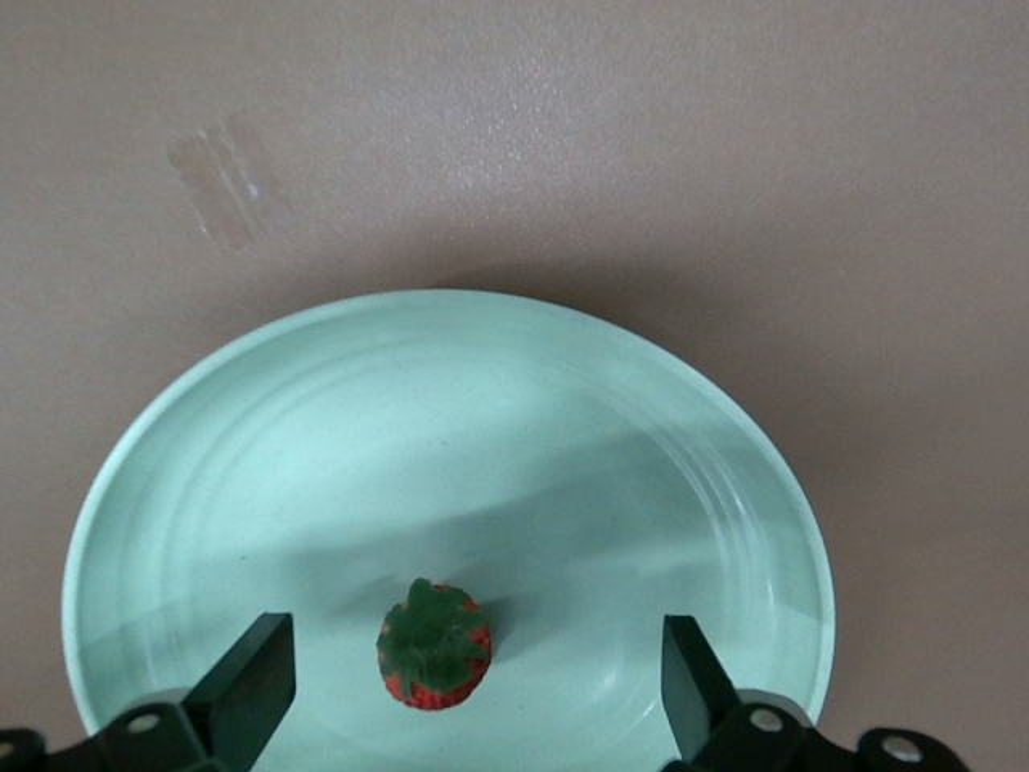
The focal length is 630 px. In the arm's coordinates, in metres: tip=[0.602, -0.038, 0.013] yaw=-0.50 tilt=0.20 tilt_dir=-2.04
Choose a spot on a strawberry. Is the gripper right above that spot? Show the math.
Strawberry: pixel (431, 645)
Spot straight below the gripper: (480, 628)
Offset right in the image ≈ -0.012 m
Offset up in the image ≈ 0.000 m
Image right, in the arm's axes = (cos(yaw), sin(yaw)) = (cos(-0.50), sin(-0.50)) = (0.878, -0.479)
Image up, in the arm's axes = (-sin(yaw), cos(yaw)) = (0.479, 0.878)
Move = offset right × image right + offset up × image up = -0.012 × (0.878, -0.479) + 0.000 × (0.479, 0.878) = (-0.011, 0.006) m
Target = tip + move = (0.602, -0.038) + (-0.011, 0.006) = (0.591, -0.032) m
Distance to move = √((-0.011)² + 0.006²) = 0.013 m
Lined up (within 0.02 m)? 0.013 < 0.02, so yes
